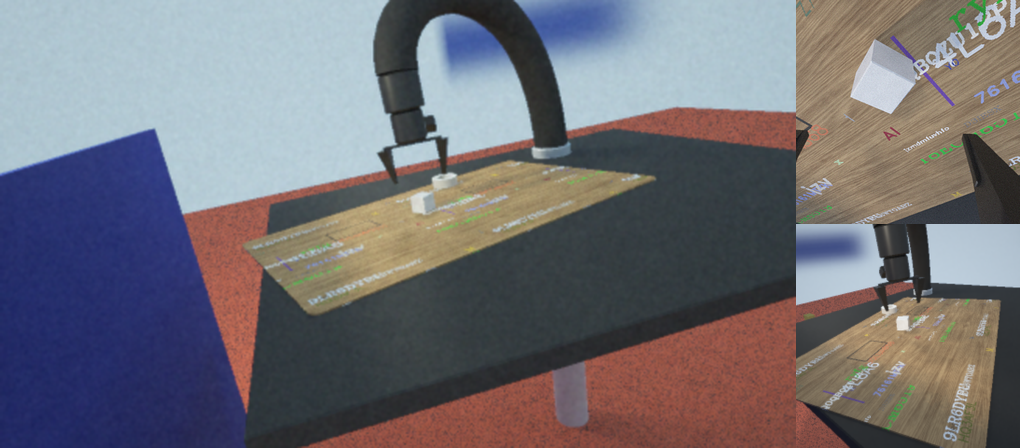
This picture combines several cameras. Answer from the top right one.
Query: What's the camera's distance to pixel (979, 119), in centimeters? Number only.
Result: 19.9
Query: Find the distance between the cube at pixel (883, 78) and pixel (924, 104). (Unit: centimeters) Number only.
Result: 6.7
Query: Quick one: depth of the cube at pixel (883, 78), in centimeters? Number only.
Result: 12.4
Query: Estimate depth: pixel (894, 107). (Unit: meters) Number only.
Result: 0.141
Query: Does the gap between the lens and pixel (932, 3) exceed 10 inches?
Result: no
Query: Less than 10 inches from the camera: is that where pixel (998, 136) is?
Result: yes
